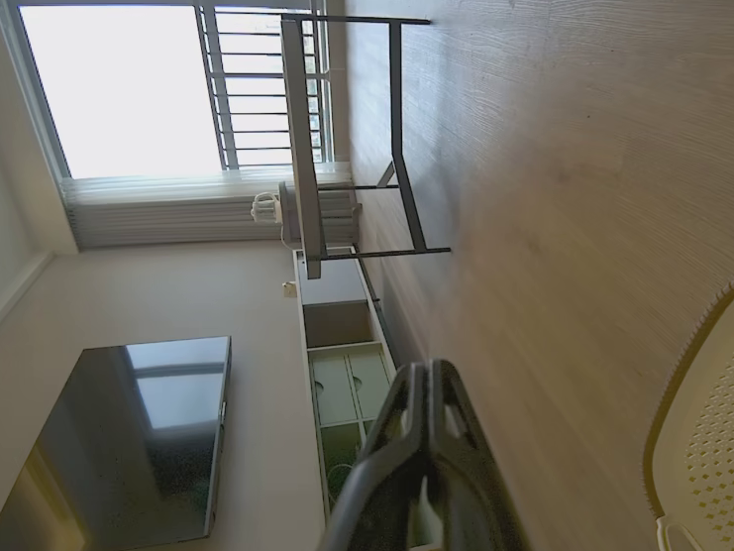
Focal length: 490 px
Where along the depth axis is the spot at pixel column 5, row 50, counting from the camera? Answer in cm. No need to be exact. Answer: Approximately 292 cm.
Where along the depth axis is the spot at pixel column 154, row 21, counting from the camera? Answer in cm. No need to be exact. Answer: Approximately 328 cm.
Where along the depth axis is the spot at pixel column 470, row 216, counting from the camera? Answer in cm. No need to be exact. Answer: Approximately 154 cm.
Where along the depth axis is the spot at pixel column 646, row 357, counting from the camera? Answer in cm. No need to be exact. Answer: Approximately 70 cm.
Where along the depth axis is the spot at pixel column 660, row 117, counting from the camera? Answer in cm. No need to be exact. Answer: Approximately 65 cm.
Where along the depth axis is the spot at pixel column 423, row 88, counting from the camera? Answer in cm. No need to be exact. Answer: Approximately 199 cm.
